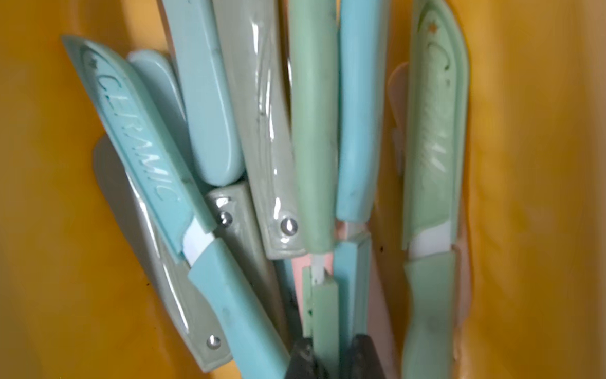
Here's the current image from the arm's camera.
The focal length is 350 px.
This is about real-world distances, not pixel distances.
Quick check: how far is the point at (45, 47) from the point at (337, 244)?
11.4cm
Distance of the point at (337, 244) from the lens?
8.9cm
At what distance from the camera does the point at (451, 106) appear?
11.0cm
Tell me the distance from the viewpoint to the point at (195, 287).
13.7cm
What's the distance from my viewpoint to the point at (62, 176)?
12.3cm
